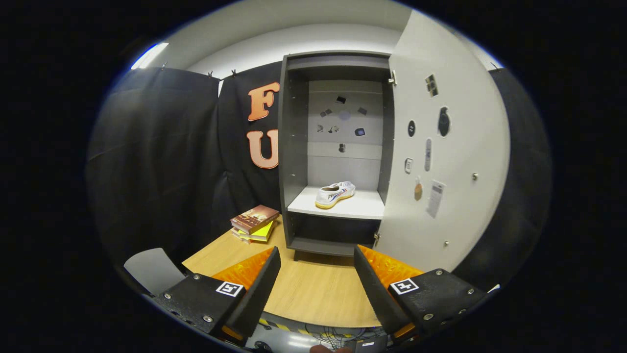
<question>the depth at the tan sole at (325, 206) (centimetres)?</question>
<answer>53.9 centimetres</answer>
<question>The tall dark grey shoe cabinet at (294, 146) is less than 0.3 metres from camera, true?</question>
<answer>No</answer>
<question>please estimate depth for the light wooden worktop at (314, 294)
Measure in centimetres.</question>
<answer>45.3 centimetres</answer>
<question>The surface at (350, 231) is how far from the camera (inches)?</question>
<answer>27.1 inches</answer>
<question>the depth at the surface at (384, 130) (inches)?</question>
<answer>23.9 inches</answer>
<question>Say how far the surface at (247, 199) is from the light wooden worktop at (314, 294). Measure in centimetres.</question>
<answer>102.3 centimetres</answer>
